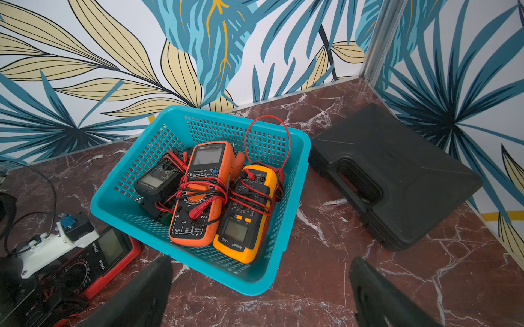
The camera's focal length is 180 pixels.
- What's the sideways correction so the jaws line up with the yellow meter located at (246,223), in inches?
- Left: 0.7 inches.
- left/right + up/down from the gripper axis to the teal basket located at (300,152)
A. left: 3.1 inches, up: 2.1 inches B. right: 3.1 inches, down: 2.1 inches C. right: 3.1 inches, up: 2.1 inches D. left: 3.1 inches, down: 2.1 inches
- B. right: 3.1 inches, down: 2.1 inches
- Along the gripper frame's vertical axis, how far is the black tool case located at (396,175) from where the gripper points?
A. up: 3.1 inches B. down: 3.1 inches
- B. down: 3.1 inches
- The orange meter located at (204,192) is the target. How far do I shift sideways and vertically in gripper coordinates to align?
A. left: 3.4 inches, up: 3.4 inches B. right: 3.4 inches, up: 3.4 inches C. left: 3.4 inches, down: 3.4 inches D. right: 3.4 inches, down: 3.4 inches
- C. left: 3.4 inches, down: 3.4 inches
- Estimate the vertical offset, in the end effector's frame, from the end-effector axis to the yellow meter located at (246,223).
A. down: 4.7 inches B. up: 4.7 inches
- A. down: 4.7 inches
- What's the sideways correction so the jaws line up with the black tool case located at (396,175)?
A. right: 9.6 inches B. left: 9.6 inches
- A. right: 9.6 inches
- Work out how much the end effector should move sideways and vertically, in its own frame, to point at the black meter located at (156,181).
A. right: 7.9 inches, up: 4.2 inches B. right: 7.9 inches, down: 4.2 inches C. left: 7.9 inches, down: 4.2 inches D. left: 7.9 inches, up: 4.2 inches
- C. left: 7.9 inches, down: 4.2 inches
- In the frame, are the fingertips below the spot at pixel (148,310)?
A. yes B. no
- B. no
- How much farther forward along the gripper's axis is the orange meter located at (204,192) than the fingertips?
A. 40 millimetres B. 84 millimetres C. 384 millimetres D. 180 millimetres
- D. 180 millimetres
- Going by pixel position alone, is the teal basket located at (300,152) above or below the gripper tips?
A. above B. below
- A. above
